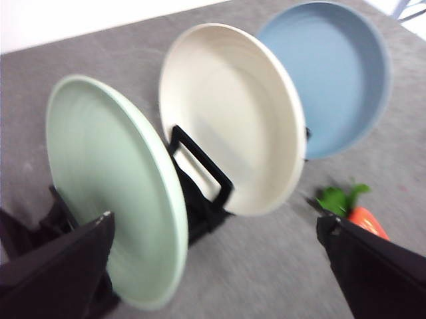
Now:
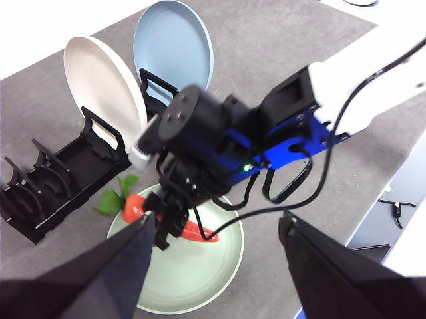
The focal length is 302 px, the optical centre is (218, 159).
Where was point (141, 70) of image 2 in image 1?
hidden
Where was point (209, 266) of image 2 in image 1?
out of view
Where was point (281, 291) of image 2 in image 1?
out of view
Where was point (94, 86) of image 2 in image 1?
[196, 98]
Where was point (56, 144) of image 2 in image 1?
hidden
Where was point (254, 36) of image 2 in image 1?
hidden
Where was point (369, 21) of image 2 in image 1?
out of view
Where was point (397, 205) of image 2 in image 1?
out of view
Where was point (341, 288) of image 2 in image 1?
on the gripper
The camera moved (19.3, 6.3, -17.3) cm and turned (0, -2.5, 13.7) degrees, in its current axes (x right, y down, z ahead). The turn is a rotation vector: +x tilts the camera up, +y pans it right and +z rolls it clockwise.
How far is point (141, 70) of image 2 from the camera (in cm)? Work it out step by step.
Match in image 1: hidden, so can't triangulate
Depth by eye ≈ 59.5 cm
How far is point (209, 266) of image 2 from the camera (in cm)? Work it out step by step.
Match in image 1: out of view, so can't triangulate
Depth by eye ≈ 43.5 cm
